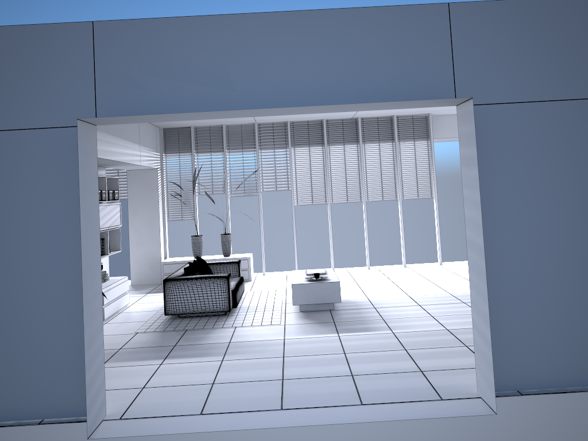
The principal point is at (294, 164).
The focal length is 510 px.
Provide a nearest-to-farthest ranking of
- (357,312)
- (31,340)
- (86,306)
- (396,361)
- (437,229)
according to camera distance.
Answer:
(86,306) → (31,340) → (396,361) → (357,312) → (437,229)

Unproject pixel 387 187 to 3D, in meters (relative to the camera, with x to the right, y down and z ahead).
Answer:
(1.91, 0.47, 10.28)

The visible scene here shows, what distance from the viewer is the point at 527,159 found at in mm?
3980

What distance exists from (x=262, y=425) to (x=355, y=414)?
0.66 m

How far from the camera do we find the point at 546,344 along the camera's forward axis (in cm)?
390

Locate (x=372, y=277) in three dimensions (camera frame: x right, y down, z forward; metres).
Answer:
(1.42, 2.04, 9.12)

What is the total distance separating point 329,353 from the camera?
16.5 feet

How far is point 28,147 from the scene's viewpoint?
3954 mm

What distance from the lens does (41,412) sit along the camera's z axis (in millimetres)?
3842

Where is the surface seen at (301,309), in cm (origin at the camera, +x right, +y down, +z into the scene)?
(10, 197, 684)

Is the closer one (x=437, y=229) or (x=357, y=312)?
(x=357, y=312)

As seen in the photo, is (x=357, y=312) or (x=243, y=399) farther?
(x=357, y=312)

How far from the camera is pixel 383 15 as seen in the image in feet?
13.2

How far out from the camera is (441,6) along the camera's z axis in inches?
159

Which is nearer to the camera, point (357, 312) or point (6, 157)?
point (6, 157)

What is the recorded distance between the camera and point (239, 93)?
13.1 feet

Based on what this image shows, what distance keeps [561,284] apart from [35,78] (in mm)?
4416

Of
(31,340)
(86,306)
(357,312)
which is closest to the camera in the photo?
(86,306)

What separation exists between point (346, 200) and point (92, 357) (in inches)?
280

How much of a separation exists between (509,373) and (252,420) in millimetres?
1975

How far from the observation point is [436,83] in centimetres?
401

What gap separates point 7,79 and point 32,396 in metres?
2.45

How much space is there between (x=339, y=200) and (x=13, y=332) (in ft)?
23.3
